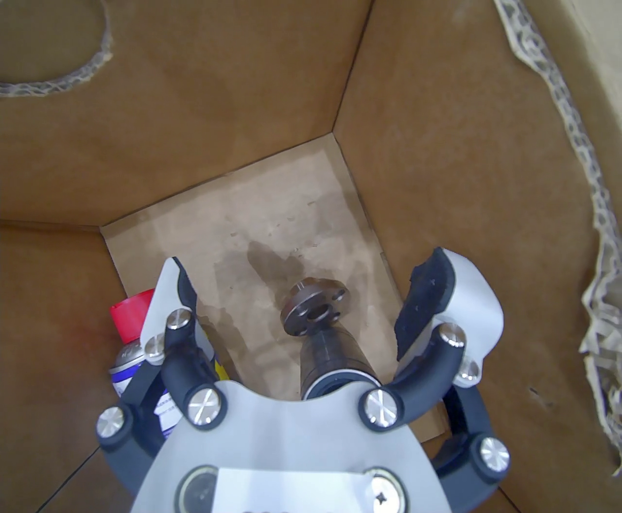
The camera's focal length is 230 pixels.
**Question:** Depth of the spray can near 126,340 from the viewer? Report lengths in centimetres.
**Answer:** Roughly 15.3 cm.

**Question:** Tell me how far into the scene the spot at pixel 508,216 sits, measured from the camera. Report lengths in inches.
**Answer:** Roughly 2.7 in.

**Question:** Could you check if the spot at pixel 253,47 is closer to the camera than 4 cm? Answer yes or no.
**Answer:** No.

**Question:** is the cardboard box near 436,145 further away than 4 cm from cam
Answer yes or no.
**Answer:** Yes.

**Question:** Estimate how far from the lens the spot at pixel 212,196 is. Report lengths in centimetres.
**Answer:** Roughly 19.4 cm.

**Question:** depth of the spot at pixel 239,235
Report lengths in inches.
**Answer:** Roughly 7.7 in.

